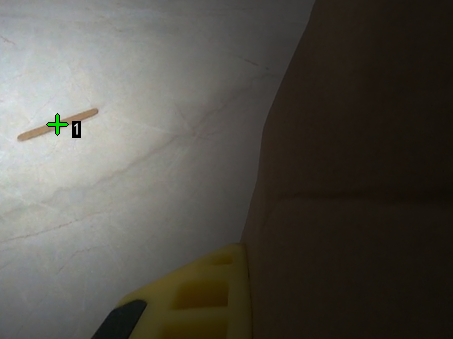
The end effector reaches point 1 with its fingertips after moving 4.2 inches left, 0.0 inches up and 3.7 inches forward.
